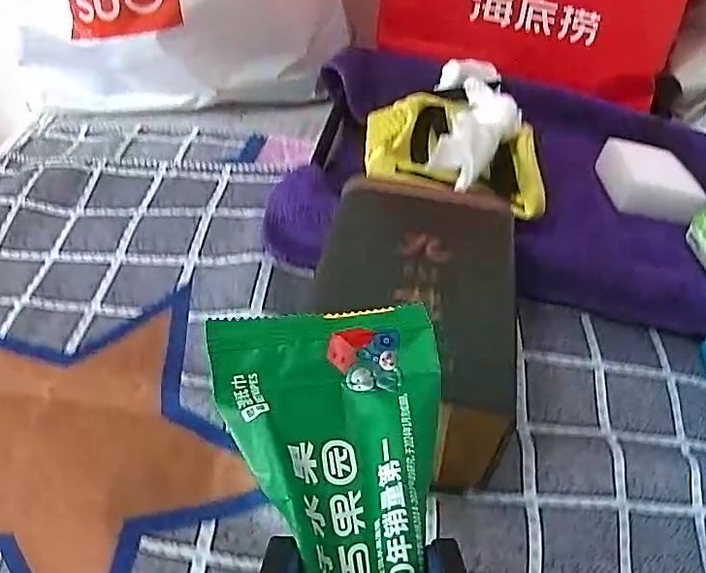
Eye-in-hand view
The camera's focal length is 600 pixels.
<question>For this image, determine the depth of the spot at (11, 359). Report lengths in cm. Answer in a sentence.</question>
<answer>The camera is separated from the spot at (11, 359) by 25.4 centimeters.</answer>
<question>the depth at the spot at (134, 512) (cm)? Tell me briefly.</question>
<answer>The spot at (134, 512) is at a depth of 20.8 centimeters.</answer>
<question>Nearer to camera: the spot at (400, 467), or the spot at (112, 39)? Answer in a sentence.</question>
<answer>Of the spot at (400, 467) and the spot at (112, 39), the camera is closer to the spot at (400, 467).</answer>
<question>Work out which of the spot at (177, 8) and the spot at (560, 430) is closer to the camera. Answer in a sentence.</question>
<answer>Between the spot at (560, 430) and the spot at (177, 8), the nearer to the camera turns out to be the spot at (560, 430).</answer>
